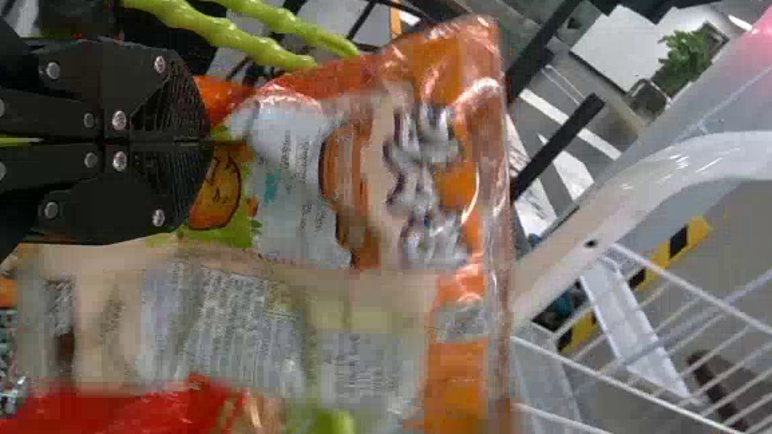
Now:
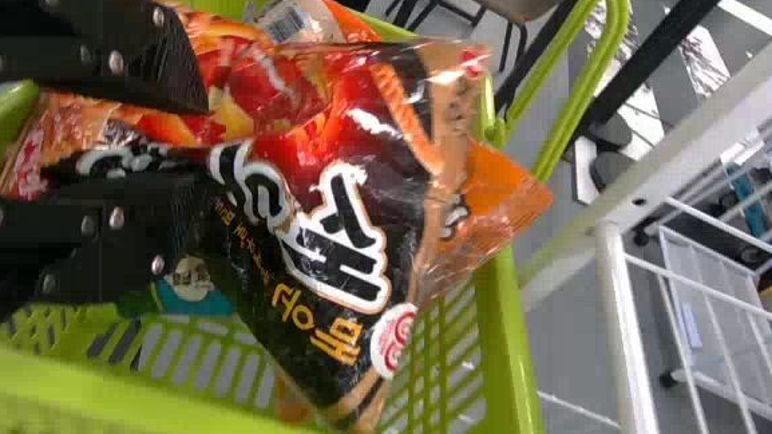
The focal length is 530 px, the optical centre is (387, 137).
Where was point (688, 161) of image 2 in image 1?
[521, 305]
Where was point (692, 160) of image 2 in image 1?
[524, 304]
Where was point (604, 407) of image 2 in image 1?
out of view
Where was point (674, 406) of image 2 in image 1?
out of view
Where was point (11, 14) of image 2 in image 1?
on the gripper
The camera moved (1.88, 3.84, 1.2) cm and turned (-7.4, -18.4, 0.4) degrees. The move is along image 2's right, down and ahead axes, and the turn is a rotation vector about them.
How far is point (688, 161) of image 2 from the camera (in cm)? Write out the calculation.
Match in image 1: (521, 305)
Lens distortion: small
With the camera's turn undone = (521, 305) rotated by (7.4, 18.4, -0.4) degrees = (718, 249)
Parallax in y = 249 − 161 = 88 px
Pixels from centre = 249 − 137 = 112 px
Depth = (focal length × move down − pixels from centre × move ahead) ÷ parallax = (530 × 3.84 − 112 × 1.2) ÷ 88 = (2035.2 − 134.4) ÷ 88 = 1900.8 ÷ 88 = 21.6 cm
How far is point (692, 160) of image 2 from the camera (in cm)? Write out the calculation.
Match in image 1: (524, 304)
Lens distortion: small
With the camera's turn undone = (524, 304) rotated by (7.4, 18.4, -0.4) degrees = (722, 248)
Parallax in y = 248 − 160 = 88 px
Pixels from centre = 248 − 137 = 111 px
Depth = (focal length × move down − pixels from centre × move ahead) ÷ parallax = (530 × 3.84 − 111 × 1.2) ÷ 88 = (2035.2 − 133.2) ÷ 88 = 1902 ÷ 88 = 21.6 cm
